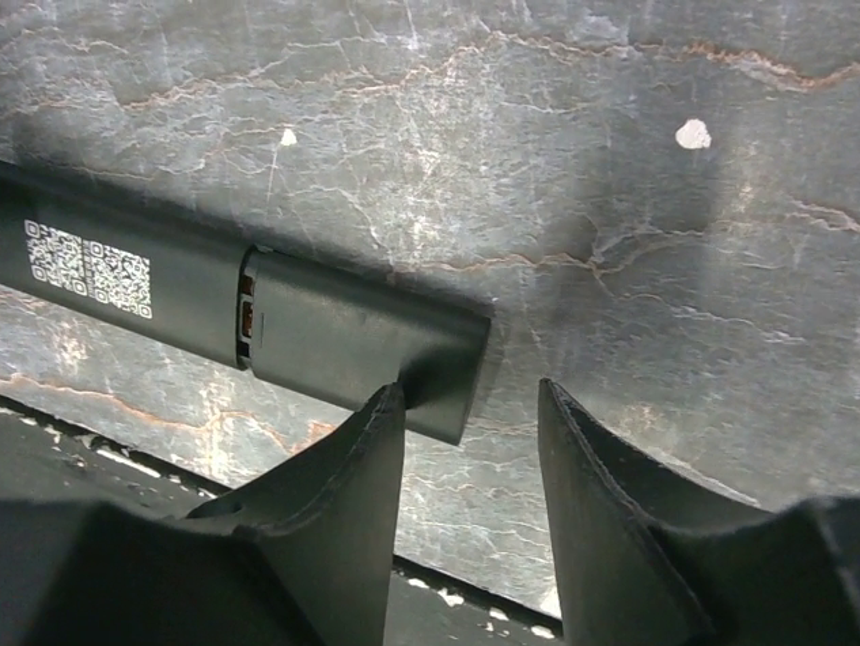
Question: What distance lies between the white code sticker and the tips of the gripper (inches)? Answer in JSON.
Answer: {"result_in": 4.5}

